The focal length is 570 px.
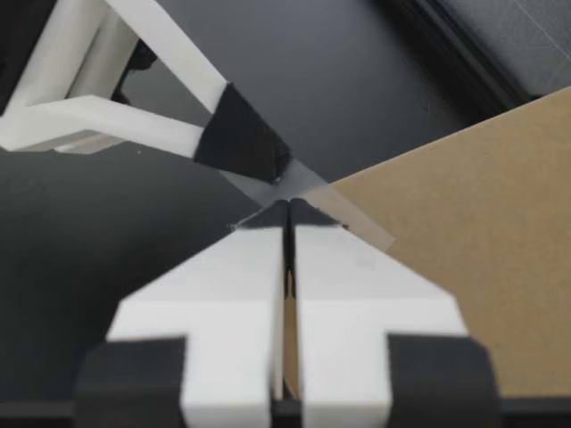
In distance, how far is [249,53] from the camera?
0.380 metres

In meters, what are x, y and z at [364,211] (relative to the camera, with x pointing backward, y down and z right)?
(-0.181, -0.003, 0.026)

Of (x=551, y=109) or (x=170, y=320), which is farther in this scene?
(x=551, y=109)

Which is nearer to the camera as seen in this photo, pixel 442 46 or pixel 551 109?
pixel 551 109

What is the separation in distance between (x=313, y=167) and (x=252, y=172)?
0.173 metres

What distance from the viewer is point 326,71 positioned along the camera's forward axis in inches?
14.88

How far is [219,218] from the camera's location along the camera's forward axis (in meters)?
0.319

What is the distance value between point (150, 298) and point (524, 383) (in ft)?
0.436

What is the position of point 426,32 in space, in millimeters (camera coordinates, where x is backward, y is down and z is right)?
(-386, -129, 97)

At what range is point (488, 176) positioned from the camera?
0.621 feet

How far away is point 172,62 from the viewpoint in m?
0.171

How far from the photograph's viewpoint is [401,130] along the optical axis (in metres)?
0.360

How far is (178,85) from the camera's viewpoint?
36.5cm

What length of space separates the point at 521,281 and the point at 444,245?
2.5cm

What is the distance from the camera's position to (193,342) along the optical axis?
0.204 feet

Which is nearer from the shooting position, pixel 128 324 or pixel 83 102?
pixel 128 324

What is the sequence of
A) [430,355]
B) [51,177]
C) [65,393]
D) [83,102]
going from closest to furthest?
[430,355] → [83,102] → [65,393] → [51,177]

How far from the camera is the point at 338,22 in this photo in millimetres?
399

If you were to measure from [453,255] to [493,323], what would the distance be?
0.023 m

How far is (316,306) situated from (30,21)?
160 millimetres

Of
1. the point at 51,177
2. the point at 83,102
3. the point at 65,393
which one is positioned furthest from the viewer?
the point at 51,177

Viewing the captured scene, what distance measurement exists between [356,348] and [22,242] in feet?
0.928

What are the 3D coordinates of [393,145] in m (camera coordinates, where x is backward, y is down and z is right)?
(-0.354, -0.048, 0.069)
